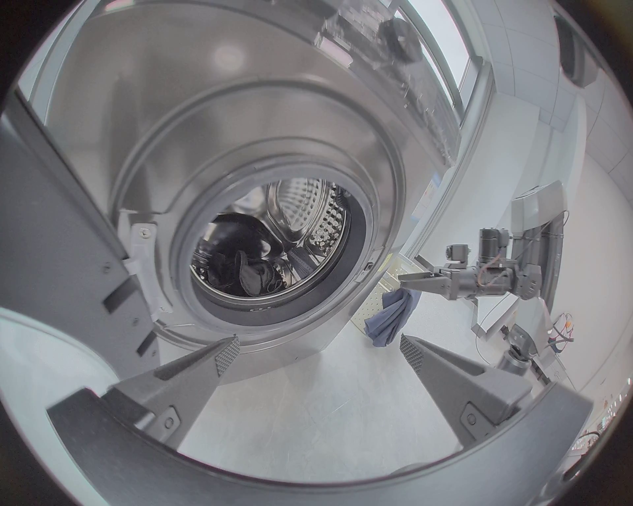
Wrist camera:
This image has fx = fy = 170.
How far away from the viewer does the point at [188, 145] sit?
10 cm

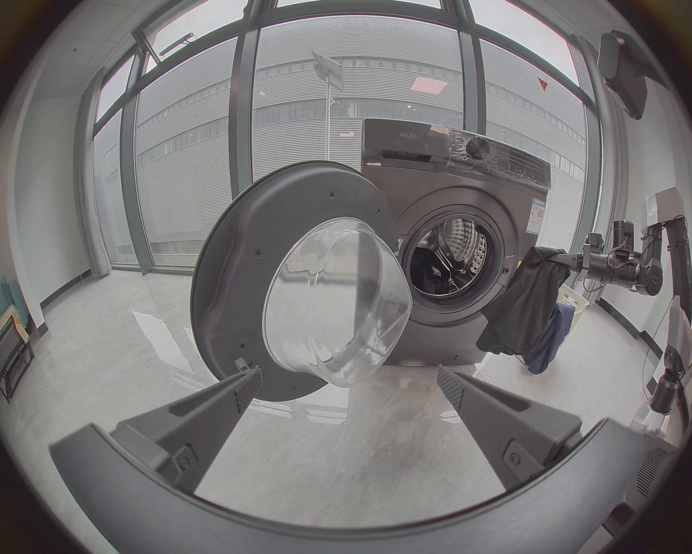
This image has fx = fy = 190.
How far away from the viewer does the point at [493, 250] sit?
47 cm

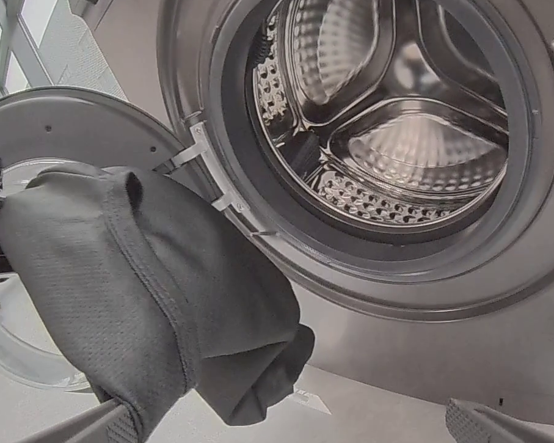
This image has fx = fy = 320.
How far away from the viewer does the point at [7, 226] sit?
14 cm

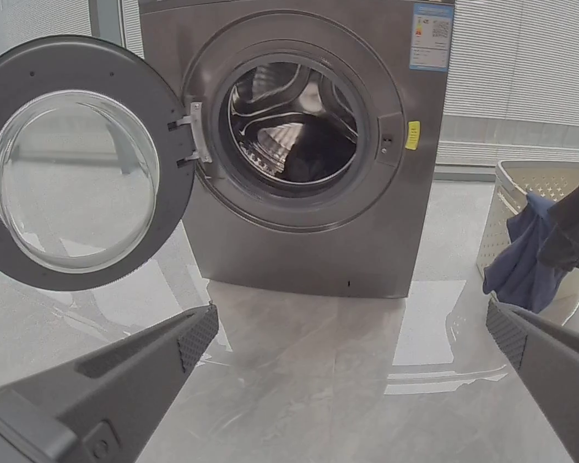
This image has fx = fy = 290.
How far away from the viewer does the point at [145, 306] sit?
82 cm

